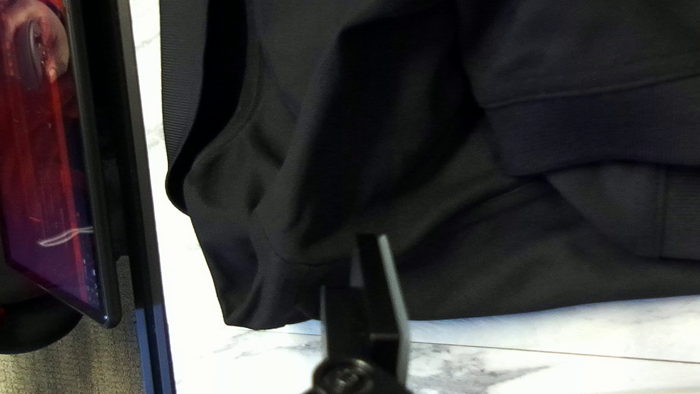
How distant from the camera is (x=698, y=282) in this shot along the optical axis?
268 mm

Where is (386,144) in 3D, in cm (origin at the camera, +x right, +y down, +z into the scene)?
(1.4, -1.9, 25.2)

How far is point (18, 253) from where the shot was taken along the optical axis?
18.72 inches

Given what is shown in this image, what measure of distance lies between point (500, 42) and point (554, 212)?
0.079 metres

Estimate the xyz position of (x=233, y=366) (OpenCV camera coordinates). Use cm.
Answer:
(-6.3, 9.1, 34.2)

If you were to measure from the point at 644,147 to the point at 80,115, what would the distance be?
0.259 m

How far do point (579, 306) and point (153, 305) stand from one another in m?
0.224

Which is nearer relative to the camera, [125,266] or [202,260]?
[202,260]

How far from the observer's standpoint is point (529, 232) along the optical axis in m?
0.279

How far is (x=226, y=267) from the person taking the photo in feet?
0.913

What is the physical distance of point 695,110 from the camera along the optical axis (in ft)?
0.732

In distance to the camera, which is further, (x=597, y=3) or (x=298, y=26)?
(x=298, y=26)

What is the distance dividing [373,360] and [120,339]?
152.0cm

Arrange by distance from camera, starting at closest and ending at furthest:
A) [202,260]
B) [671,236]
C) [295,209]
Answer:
1. [295,209]
2. [671,236]
3. [202,260]

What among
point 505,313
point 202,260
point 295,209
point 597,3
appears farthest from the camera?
point 202,260

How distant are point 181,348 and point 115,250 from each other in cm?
6.6

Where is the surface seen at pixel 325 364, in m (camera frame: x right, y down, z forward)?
(-0.004, 0.028, 0.108)

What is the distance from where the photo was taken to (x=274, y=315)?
262 mm

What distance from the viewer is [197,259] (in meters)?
0.338

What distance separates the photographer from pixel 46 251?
1.363 feet

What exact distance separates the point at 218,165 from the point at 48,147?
0.156 m

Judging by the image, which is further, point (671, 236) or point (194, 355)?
point (194, 355)

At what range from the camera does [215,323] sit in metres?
0.341
